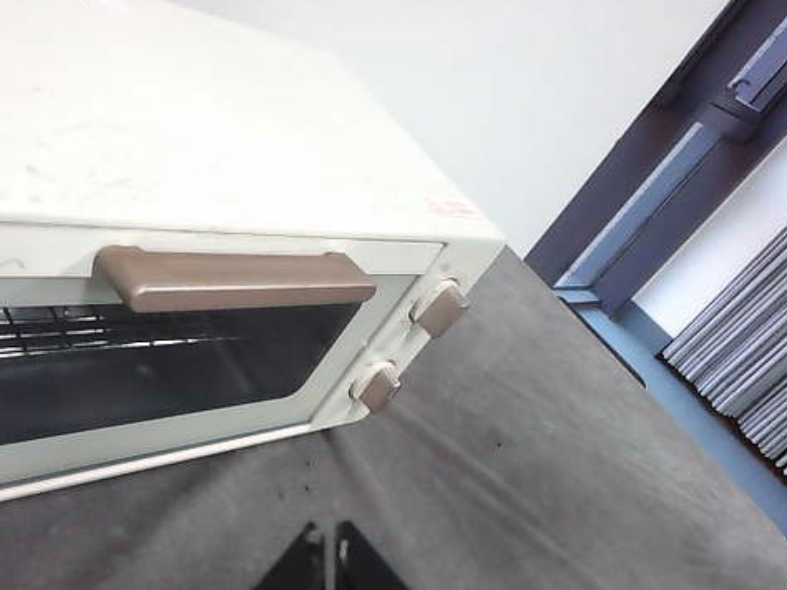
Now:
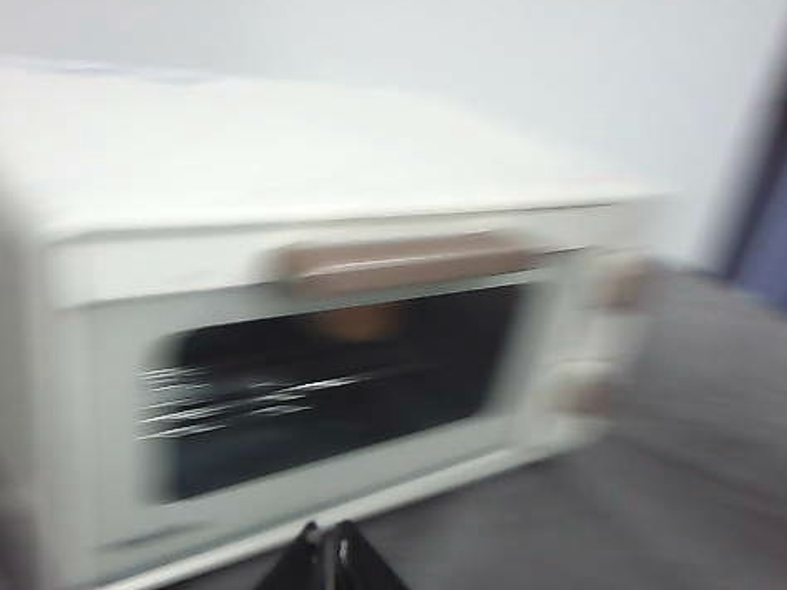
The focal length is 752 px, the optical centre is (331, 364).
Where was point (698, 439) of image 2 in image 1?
[476, 434]
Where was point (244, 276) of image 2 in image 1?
[73, 270]
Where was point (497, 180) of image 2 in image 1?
[352, 200]
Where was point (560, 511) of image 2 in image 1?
[339, 485]
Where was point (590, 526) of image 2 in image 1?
[360, 504]
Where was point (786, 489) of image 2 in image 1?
[531, 493]
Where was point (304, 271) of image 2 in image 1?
[134, 287]
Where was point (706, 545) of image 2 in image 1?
[450, 536]
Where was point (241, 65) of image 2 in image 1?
out of view
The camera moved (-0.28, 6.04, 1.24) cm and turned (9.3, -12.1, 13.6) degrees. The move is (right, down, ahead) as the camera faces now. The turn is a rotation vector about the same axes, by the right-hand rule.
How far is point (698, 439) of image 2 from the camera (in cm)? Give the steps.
In image 1: (476, 434)
Lens distortion: small
Without the rotation = (476, 434) rotated by (-9.3, 12.1, -13.6) degrees = (685, 509)
Disparity in y = 509 - 439 = 70 px
Pixels from centre = 509 - 364 = 145 px
Depth = (focal length * move down - pixels from centre * move ahead) / disparity = (752 * 6.04 - 145 * 1.24) / 70 = (4542.08 - 179.8) / 70 = 4362.28 / 70 = 62.3 cm
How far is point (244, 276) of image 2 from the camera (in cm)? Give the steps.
In image 1: (73, 270)
Lens distortion: small
Without the rotation = (73, 270) rotated by (-9.3, 12.1, -13.6) degrees = (240, 435)
Disparity in y = 435 - 276 = 159 px
Pixels from centre = 435 - 364 = 71 px
Depth = (focal length * move down - pixels from centre * move ahead) / disparity = (752 * 6.04 - 71 * 1.24) / 159 = (4542.08 - 88.04) / 159 = 4454.04 / 159 = 28.0 cm
